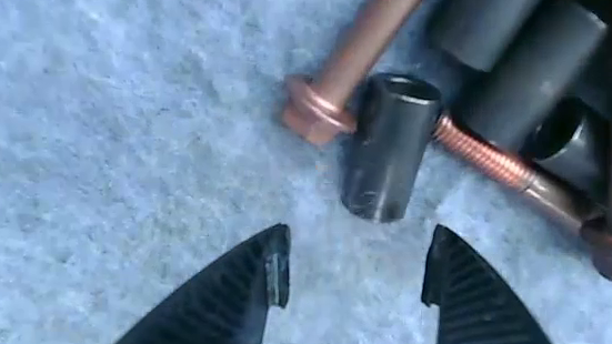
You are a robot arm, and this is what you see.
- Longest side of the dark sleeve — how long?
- Approximately 1.5 in
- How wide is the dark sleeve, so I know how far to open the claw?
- Approximately 0.7 in
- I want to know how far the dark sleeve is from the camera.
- Approximately 4.7 in
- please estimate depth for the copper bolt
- Approximately 4.4 in
